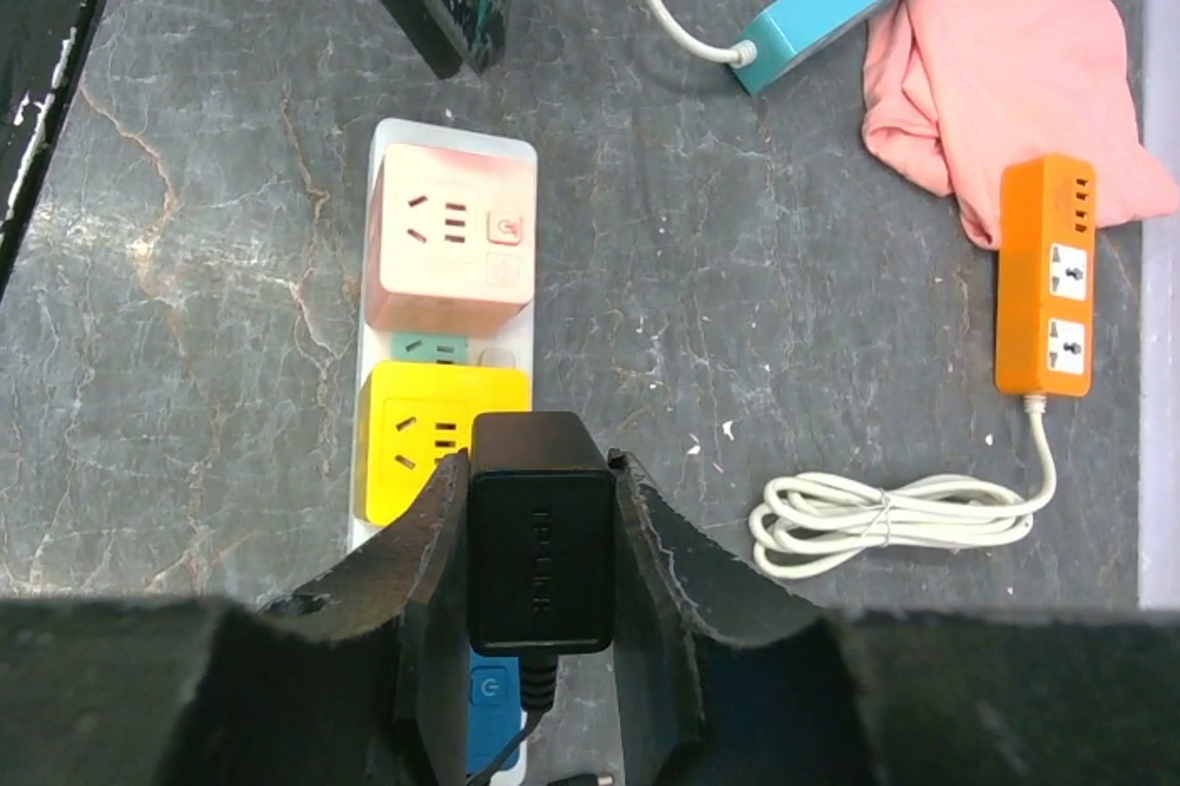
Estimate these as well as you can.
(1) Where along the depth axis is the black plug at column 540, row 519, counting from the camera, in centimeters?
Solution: 12.4 cm
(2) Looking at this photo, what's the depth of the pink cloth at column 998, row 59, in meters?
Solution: 0.501 m
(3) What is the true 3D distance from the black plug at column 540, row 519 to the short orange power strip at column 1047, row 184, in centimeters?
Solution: 49.5 cm
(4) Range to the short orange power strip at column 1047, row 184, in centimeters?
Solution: 46.6 cm
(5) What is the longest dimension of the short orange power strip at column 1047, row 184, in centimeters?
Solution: 15.6 cm
